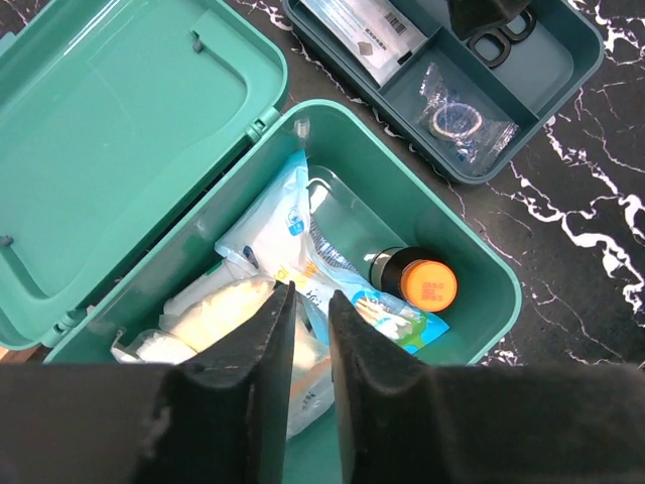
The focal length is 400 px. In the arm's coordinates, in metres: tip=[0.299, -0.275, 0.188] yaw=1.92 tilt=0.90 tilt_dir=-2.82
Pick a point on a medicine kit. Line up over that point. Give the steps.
Medicine kit: at (146, 131)
Spot straight below the gripper: (309, 279)
Offset right in the image: about -0.098 m
Offset up in the image: about 0.089 m
Image right, in the arm's axes = (cos(yaw), sin(yaw)) = (cos(1.92), sin(1.92)) = (-0.342, 0.940)
Image up, in the arm's axes = (-sin(yaw), cos(yaw)) = (-0.940, -0.342)
Move = offset right * image right + offset up * image up = -0.098 * (-0.342, 0.940) + 0.089 * (-0.940, -0.342) = (-0.050, -0.123) m
Goal = tip + move = (0.299, -0.275) + (-0.050, -0.123) = (0.249, -0.398) m
Distance to move = sqrt((-0.050)^2 + (-0.123)^2) = 0.133 m
Lined up to begin with (within 0.02 m)? 0.133 >= 0.02, so no
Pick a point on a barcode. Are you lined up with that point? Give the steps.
Barcode: at (390, 17)
Spot straight below the gripper: (309, 279)
Offset right in the image: about 0.066 m
Offset up in the image: about 0.206 m
Image right, in the arm's axes = (cos(yaw), sin(yaw)) = (cos(1.92), sin(1.92)) = (-0.342, 0.940)
Image up, in the arm's axes = (-sin(yaw), cos(yaw)) = (-0.940, -0.342)
Move = offset right * image right + offset up * image up = 0.066 * (-0.342, 0.940) + 0.206 * (-0.940, -0.342) = (-0.216, -0.008) m
Goal = tip + move = (0.299, -0.275) + (-0.216, -0.008) = (0.083, -0.283) m
Distance to move = sqrt((-0.216)^2 + (-0.008)^2) = 0.216 m
Lined up (within 0.02 m)? 0.216 >= 0.02, so no
